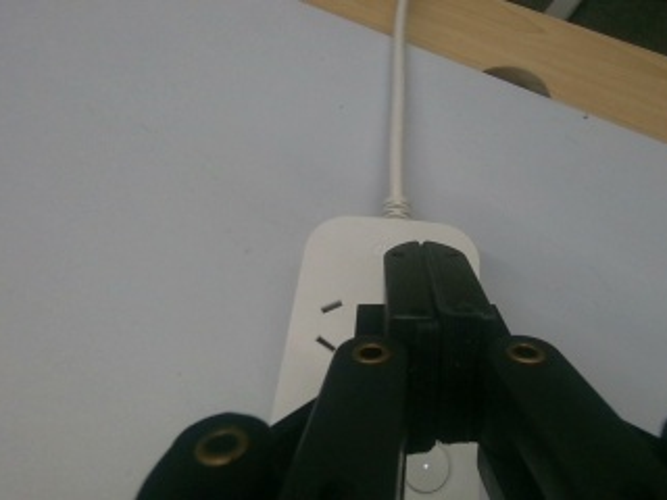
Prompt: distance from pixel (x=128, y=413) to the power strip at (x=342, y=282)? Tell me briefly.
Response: Around 99 millimetres, point to point.

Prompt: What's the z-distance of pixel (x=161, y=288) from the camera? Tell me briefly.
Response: About 206 millimetres from the camera.

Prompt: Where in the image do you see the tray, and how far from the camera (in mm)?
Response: I can't see the tray here.

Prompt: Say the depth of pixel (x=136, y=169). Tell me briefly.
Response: Approximately 237 millimetres.

